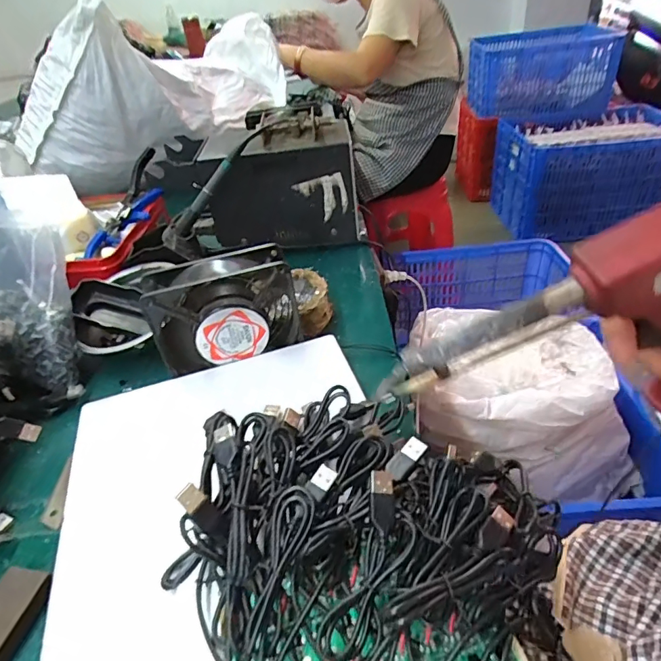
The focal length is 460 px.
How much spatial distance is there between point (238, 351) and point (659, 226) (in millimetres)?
317

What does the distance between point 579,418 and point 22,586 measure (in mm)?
787

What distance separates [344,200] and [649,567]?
1.590 ft

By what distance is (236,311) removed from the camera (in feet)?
1.267

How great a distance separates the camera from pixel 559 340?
3.277 ft

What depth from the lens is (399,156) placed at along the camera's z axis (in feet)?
4.406

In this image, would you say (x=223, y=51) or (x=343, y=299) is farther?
(x=223, y=51)

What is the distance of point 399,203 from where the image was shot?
1523mm

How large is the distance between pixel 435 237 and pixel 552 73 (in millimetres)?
1364

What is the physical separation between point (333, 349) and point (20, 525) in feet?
0.897

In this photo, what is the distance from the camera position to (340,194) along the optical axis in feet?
1.879

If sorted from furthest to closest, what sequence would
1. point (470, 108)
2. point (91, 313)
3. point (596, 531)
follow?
point (470, 108)
point (91, 313)
point (596, 531)

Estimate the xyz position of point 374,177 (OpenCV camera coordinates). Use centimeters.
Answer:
(12.6, -44.0, 130.7)

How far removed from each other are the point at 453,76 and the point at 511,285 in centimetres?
65.7

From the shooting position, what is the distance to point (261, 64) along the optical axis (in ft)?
3.346

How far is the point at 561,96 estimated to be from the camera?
235.1cm

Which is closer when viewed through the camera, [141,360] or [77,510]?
[77,510]

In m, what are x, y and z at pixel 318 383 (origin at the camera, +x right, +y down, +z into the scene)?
(-0.011, 0.049, 0.430)

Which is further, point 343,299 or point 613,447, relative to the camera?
point 613,447

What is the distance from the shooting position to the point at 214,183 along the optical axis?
1.682 feet

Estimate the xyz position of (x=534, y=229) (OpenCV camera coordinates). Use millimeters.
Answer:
(923, -454, 2046)

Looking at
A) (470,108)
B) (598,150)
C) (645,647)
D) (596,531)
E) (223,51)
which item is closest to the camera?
(645,647)

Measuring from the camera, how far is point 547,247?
4.646ft
